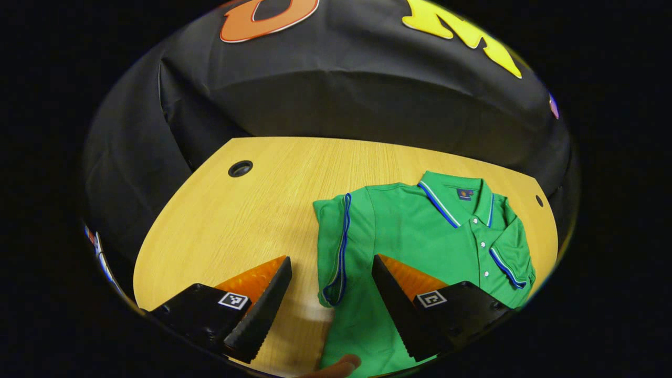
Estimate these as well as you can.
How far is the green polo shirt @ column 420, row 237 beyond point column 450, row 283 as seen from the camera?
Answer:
Looks like 5.4 centimetres.
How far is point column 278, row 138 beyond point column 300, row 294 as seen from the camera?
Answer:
Looks like 22.9 centimetres.
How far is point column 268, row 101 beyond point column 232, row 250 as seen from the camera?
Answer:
Looks like 11.9 centimetres.
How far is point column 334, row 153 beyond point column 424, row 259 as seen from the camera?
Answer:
Looks like 15.9 centimetres.
